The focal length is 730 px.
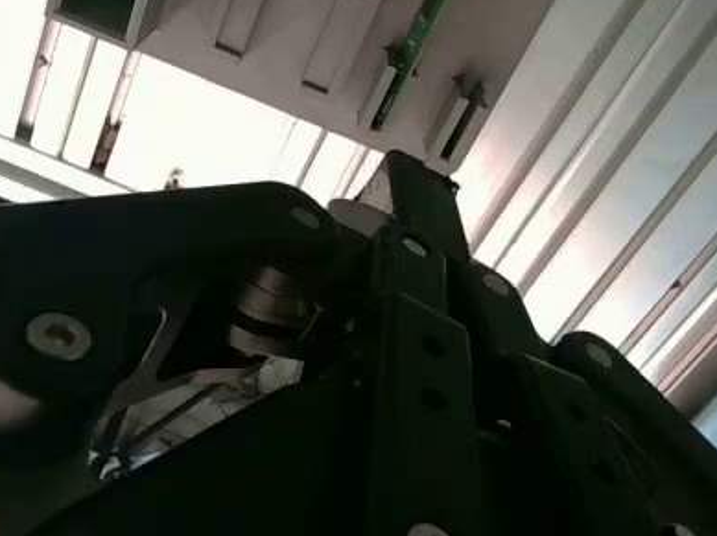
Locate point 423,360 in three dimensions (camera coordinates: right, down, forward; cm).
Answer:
(0.8, 1.2, 9.3)

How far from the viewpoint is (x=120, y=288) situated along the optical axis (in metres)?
0.085

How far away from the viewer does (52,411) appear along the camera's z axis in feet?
0.231

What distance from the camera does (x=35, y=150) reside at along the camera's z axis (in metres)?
0.377

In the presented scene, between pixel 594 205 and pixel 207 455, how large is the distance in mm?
347

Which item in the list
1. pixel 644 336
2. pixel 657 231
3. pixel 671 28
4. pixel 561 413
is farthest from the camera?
pixel 644 336

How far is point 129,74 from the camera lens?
354mm

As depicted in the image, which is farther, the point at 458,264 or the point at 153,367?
the point at 458,264

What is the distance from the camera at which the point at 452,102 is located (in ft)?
1.102

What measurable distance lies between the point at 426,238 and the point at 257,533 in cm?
7.7

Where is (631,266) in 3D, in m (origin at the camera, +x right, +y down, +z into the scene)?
(0.153, -0.001, 0.408)

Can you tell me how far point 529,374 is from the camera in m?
0.103

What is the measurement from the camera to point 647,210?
15.28 inches

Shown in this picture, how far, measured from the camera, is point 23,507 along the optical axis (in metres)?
0.070

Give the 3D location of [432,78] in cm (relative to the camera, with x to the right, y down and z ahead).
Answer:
(3.5, -9.0, 34.3)

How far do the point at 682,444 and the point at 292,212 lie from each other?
0.069 m

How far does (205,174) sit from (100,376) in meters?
0.319

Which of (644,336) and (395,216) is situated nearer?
(395,216)

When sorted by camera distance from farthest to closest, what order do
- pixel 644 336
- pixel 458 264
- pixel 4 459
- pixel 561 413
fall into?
pixel 644 336 > pixel 458 264 > pixel 561 413 > pixel 4 459

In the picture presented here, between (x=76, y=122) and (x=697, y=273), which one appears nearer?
(x=76, y=122)

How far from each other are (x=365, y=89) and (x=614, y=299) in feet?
0.633

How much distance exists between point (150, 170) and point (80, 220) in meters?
0.302

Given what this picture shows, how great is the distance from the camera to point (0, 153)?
377mm
